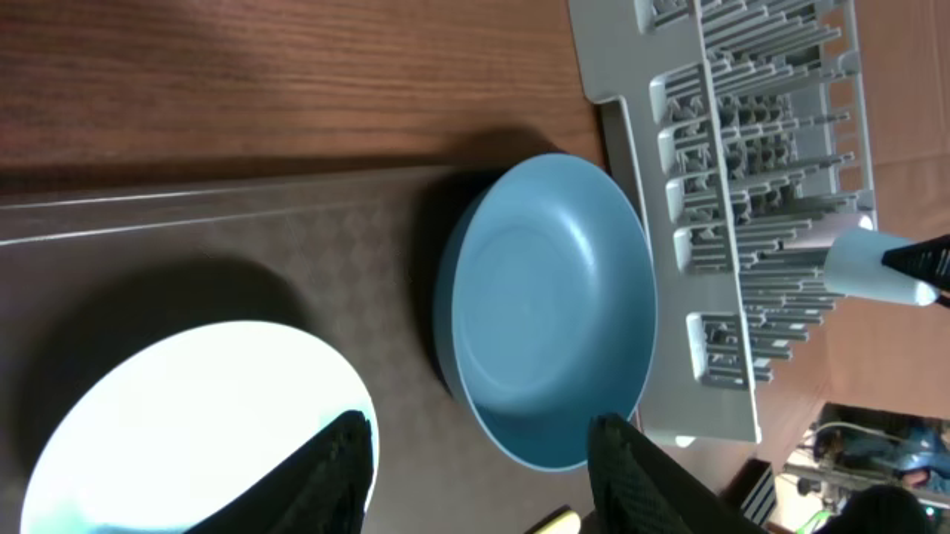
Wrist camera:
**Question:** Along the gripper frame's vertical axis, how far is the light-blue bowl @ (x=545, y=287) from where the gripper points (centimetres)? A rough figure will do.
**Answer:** 10 cm down

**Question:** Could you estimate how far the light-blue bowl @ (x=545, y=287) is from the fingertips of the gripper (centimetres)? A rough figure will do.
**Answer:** roughly 28 cm

